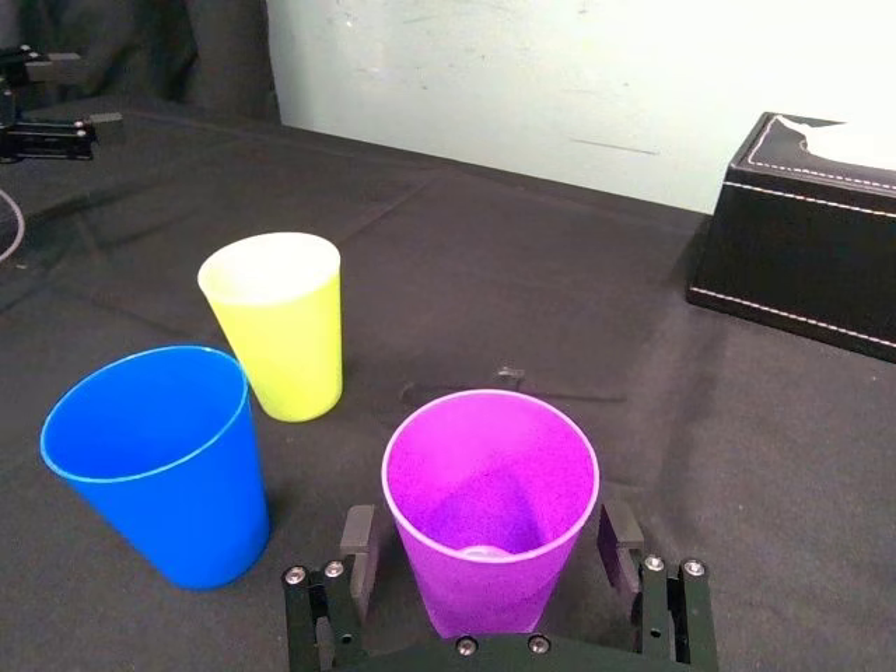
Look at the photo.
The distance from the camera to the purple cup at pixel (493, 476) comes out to 0.208 m.
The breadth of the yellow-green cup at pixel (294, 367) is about 0.052 m.
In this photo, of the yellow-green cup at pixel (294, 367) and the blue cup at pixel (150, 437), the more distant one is the yellow-green cup.
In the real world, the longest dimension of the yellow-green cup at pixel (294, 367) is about 0.092 m.
